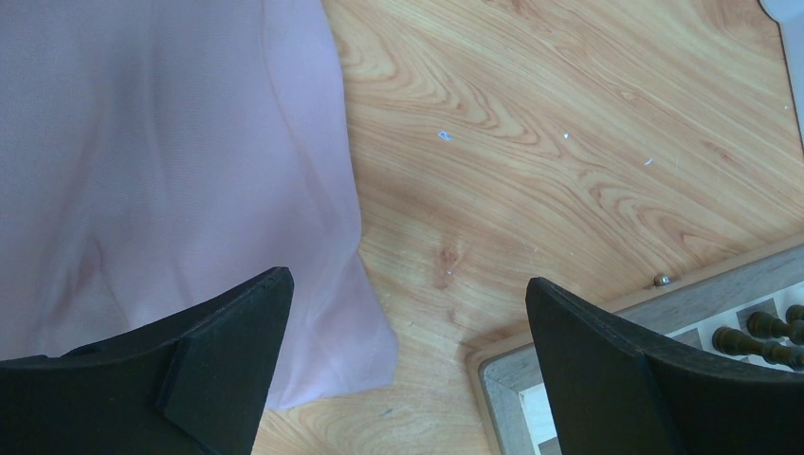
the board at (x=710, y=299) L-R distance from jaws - right by 191 millimeters
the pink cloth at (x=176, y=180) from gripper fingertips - 105 millimeters
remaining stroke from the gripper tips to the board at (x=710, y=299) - 54 millimeters
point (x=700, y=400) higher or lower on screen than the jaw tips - lower
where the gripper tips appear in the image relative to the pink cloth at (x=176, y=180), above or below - below
